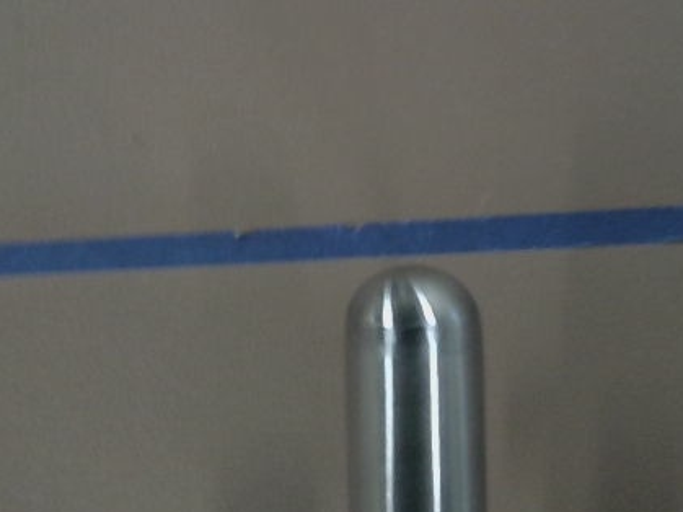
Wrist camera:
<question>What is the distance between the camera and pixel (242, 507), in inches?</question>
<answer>About 7.6 in</answer>
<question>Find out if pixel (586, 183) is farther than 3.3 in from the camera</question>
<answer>Yes</answer>
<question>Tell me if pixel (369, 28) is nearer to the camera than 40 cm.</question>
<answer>Yes</answer>
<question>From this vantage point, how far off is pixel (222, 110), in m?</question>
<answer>About 0.195 m</answer>
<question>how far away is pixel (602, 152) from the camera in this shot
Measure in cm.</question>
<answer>About 18.2 cm</answer>
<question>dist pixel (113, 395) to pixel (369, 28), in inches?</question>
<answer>About 4.5 in</answer>
